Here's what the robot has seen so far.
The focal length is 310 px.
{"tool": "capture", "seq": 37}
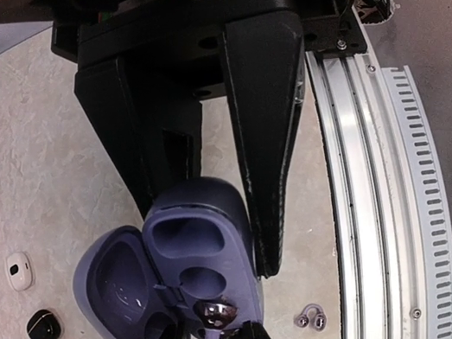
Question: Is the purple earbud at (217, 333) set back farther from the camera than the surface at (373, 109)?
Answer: Nope

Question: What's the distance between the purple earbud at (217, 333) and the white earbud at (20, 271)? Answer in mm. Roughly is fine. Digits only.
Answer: 379

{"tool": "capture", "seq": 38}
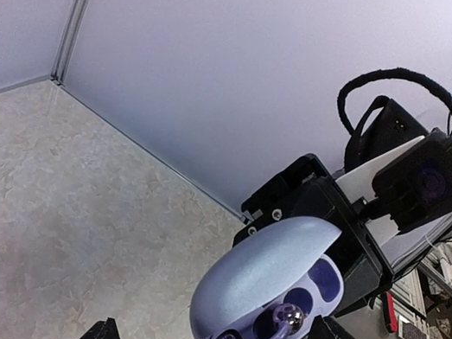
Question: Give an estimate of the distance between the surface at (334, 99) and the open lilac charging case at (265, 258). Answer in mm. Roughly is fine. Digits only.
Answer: 539

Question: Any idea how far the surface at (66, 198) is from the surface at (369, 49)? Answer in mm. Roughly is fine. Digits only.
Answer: 607

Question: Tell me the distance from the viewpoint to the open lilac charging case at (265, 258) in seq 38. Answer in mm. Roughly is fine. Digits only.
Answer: 99

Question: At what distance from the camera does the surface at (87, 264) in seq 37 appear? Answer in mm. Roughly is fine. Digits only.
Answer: 63

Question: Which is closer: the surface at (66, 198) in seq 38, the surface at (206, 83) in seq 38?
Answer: surface at (66, 198) in seq 38

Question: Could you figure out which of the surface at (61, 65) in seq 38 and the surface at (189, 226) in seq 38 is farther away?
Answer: surface at (61, 65) in seq 38

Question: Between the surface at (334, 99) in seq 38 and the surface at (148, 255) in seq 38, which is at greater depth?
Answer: surface at (334, 99) in seq 38

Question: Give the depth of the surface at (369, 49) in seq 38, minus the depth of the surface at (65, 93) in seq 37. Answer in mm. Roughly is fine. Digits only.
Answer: 75

